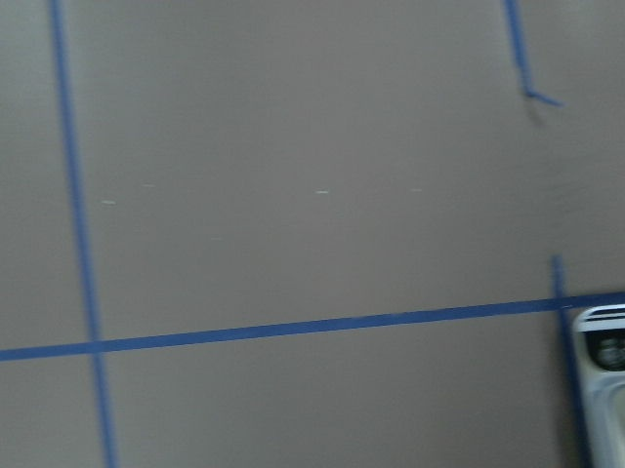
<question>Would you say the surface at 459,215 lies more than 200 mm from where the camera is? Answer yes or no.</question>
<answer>yes</answer>
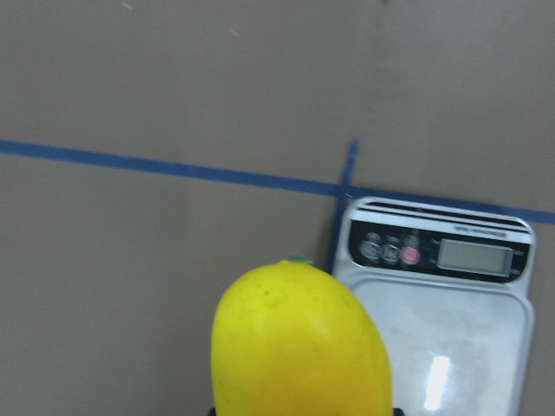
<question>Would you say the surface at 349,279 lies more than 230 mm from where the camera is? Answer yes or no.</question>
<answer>yes</answer>
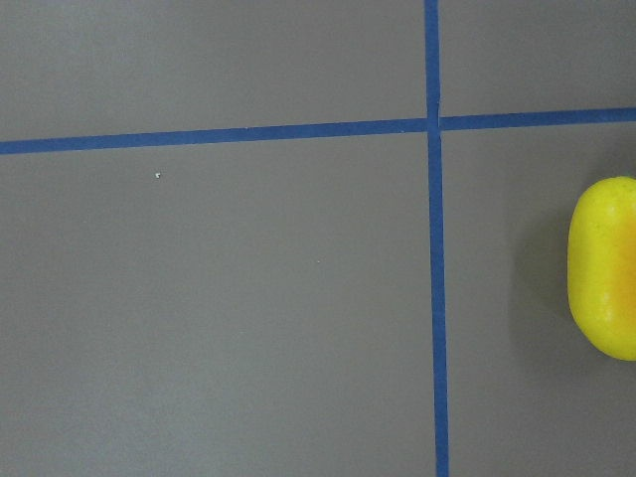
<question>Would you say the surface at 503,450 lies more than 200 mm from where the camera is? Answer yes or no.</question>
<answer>yes</answer>
